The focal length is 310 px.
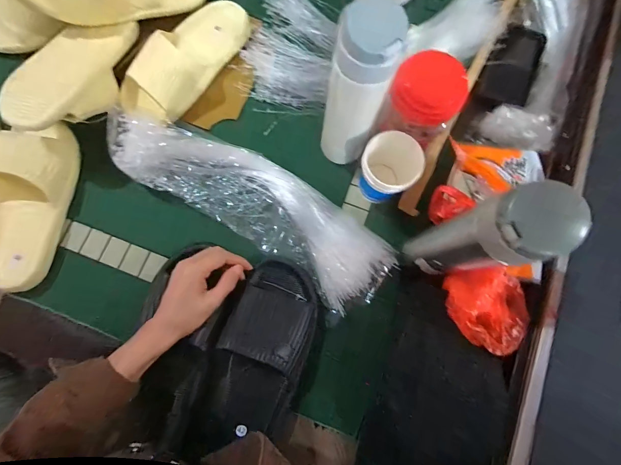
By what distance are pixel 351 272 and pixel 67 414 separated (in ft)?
1.160

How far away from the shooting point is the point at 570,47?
1.680ft

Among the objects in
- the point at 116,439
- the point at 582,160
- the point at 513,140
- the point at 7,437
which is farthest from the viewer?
the point at 513,140

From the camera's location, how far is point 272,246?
0.452 m

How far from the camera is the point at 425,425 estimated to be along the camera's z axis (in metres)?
0.391

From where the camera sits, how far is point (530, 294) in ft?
1.281

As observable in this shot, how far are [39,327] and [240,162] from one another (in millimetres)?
362

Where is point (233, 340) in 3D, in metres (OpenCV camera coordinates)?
(-0.092, 0.128, 0.368)

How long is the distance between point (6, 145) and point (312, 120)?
17.28 inches

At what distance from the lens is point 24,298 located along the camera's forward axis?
41.7cm

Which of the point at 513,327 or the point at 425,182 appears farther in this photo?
the point at 425,182

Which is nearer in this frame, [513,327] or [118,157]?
[513,327]

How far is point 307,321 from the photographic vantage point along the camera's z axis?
1.320 ft

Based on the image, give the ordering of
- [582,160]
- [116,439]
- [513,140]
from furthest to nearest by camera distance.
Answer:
[513,140] > [582,160] > [116,439]

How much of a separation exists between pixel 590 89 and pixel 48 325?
2.687ft

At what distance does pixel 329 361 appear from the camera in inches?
16.99

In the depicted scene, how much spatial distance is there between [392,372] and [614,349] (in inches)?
9.68

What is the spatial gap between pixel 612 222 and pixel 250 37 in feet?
1.895

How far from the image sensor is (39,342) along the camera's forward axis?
0.433m

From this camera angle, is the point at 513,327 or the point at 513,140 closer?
the point at 513,327

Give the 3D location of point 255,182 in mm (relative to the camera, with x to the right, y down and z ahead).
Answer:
(-81, -73, 459)

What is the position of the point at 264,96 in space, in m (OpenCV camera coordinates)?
(-0.073, -0.217, 0.500)

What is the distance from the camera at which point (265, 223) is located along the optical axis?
454 mm
